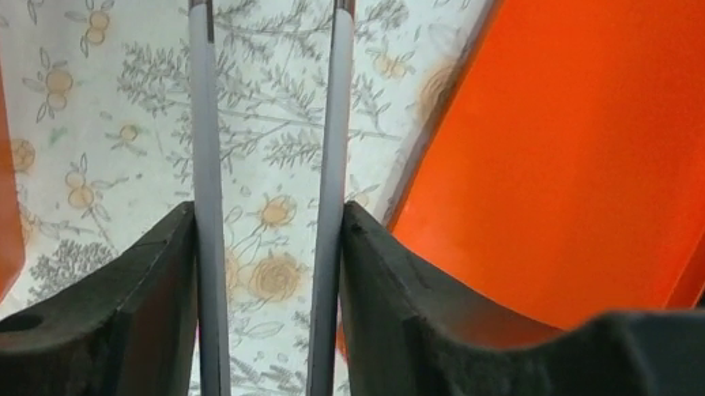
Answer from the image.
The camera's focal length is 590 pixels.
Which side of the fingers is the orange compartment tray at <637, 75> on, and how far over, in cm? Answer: right by 21.8 centimeters
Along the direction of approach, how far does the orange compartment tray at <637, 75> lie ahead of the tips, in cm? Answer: 17.2 centimeters
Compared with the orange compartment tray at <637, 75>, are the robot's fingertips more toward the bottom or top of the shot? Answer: bottom
